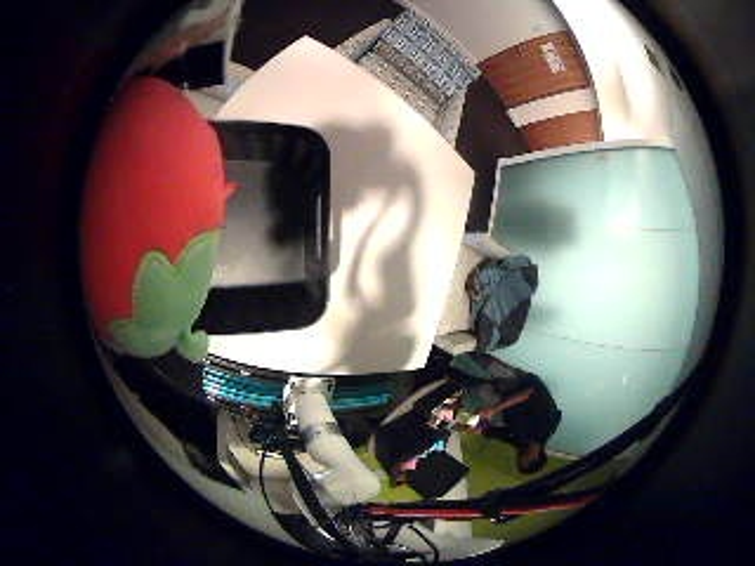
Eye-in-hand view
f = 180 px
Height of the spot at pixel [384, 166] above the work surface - 0.0 cm
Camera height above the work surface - 38.4 cm
